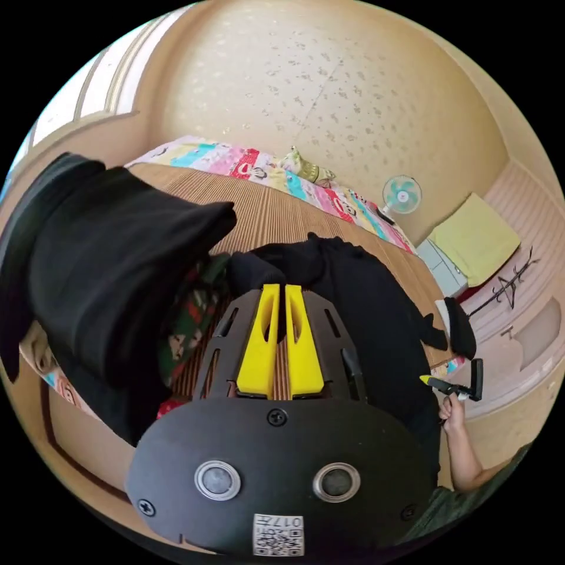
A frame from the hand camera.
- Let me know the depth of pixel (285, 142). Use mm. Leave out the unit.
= 1492
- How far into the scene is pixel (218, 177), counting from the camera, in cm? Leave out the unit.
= 86.8
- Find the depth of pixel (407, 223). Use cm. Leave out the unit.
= 229.9
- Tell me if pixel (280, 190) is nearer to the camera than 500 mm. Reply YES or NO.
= NO
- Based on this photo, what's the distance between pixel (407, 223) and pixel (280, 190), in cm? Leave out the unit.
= 253.5
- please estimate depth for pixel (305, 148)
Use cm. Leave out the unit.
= 155.3
